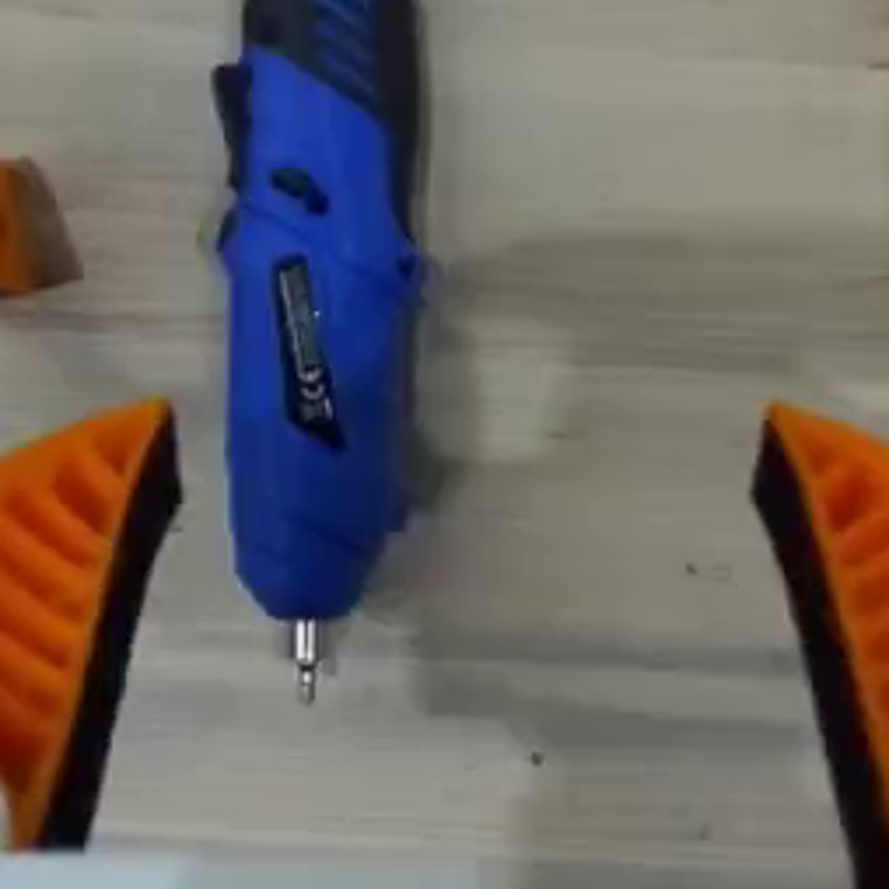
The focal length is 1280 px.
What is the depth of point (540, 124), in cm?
37.6
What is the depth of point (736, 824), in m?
0.380
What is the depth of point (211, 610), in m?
0.377
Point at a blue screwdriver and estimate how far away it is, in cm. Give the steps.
Pixel: (323, 82)
Edges: (232, 281), (421, 281)
Size in the image = 421 - 232 = 189 px
True size ≈ 5.1 cm
Distance = focal length * true size / size in the image = 1280 * 5.1 / 189 = 34.5 cm
